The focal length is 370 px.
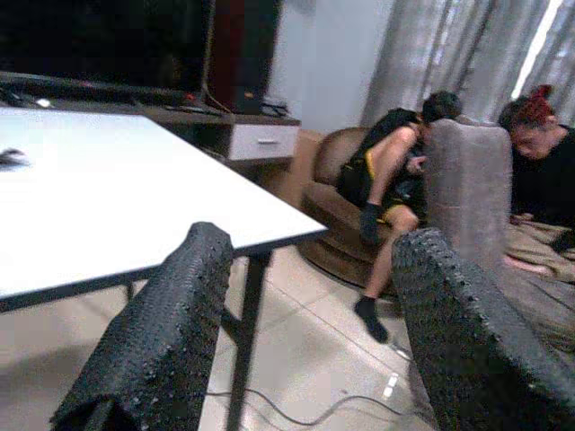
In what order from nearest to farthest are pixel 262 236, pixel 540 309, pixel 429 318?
1. pixel 429 318
2. pixel 262 236
3. pixel 540 309

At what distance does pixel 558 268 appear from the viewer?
1.079 metres

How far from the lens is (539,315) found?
920mm

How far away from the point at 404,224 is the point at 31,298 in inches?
51.02

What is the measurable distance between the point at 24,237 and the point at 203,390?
1.284ft

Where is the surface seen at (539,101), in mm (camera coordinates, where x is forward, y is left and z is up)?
(1150, -806, 349)

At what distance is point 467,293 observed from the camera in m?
0.070

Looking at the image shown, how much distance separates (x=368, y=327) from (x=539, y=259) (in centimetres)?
62.9

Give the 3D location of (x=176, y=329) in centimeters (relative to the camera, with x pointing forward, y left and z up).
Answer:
(6.1, 1.8, -2.0)

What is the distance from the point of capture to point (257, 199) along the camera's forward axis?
603 millimetres

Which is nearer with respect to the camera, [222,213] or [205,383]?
[205,383]

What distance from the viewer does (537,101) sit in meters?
1.150

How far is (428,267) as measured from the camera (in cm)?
8.4

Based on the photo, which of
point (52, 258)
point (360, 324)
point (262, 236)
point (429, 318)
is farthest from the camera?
point (360, 324)

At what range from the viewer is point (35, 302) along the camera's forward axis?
31.4cm

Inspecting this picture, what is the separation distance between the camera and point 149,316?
62 millimetres

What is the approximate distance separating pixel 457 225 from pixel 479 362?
0.636m

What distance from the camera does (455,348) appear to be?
0.070 metres

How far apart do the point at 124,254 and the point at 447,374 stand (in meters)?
0.365

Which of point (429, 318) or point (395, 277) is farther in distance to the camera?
point (395, 277)

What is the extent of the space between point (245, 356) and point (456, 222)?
1.434 feet

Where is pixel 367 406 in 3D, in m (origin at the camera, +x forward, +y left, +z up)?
(1.119, -0.252, -0.603)
